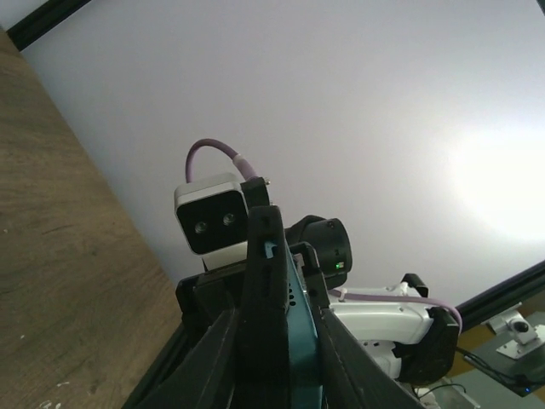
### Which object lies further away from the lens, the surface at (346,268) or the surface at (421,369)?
The surface at (421,369)

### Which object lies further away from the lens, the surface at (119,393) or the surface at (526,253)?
The surface at (526,253)

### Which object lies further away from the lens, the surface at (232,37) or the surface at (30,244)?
The surface at (232,37)

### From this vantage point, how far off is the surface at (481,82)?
70.7 cm

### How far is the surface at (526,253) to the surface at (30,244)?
93.8 cm

